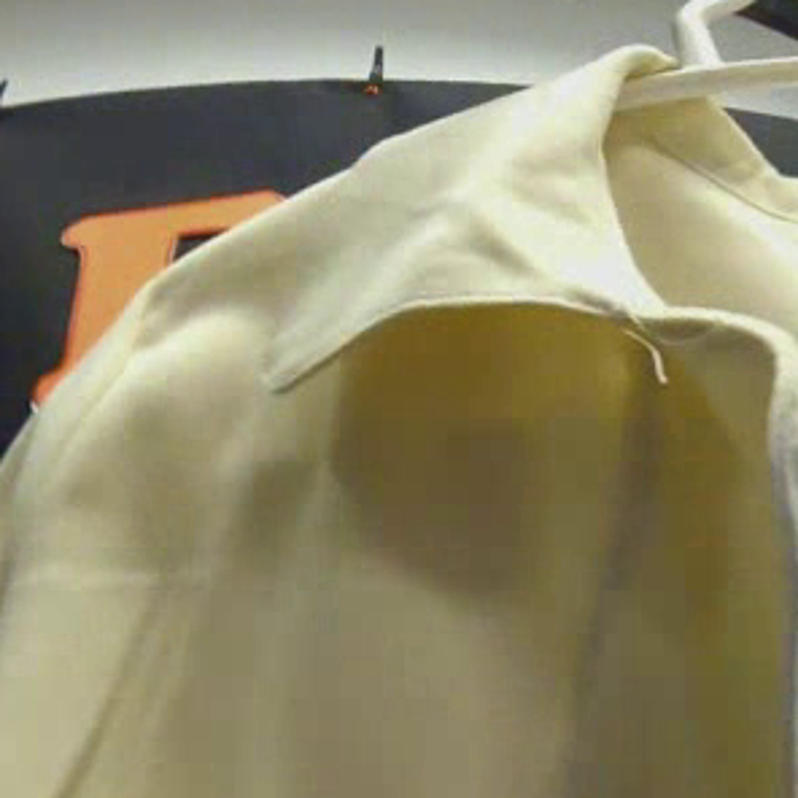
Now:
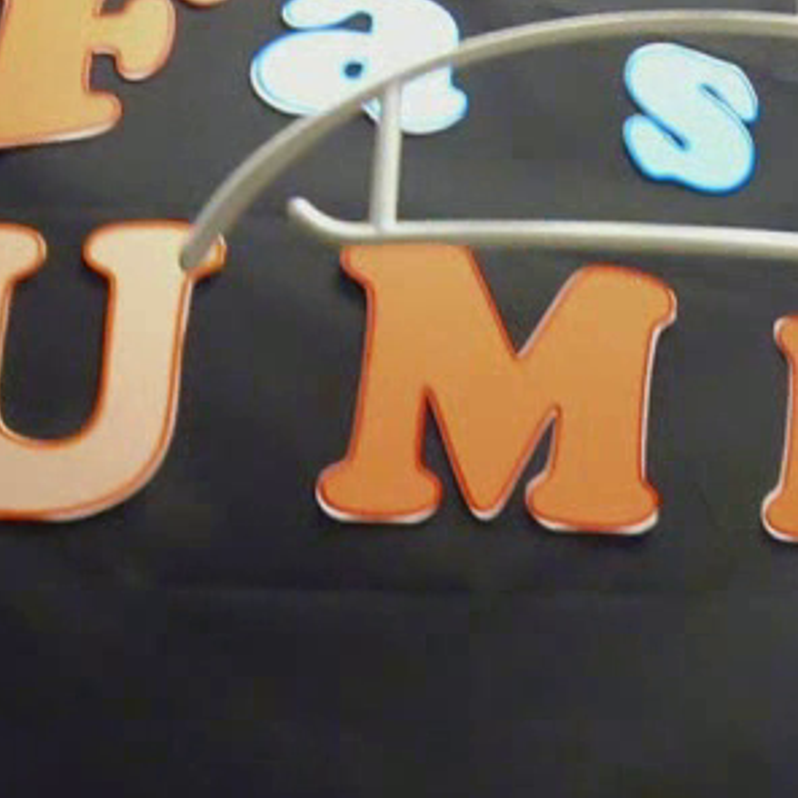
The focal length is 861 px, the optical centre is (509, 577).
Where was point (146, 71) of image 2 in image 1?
hidden
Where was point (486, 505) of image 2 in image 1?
hidden
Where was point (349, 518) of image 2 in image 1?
hidden
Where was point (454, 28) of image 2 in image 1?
hidden
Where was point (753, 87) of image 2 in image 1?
out of view
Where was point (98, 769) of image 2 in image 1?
out of view
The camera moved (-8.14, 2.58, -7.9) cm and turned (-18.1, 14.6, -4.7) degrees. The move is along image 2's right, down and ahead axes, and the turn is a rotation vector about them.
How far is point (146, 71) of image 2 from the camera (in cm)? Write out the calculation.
Same point in image 1: hidden, so can't triangulate
Estimated depth ≈ 65.4 cm
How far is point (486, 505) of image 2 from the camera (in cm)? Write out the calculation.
Same point in image 1: hidden, so can't triangulate
Estimated depth ≈ 79.0 cm
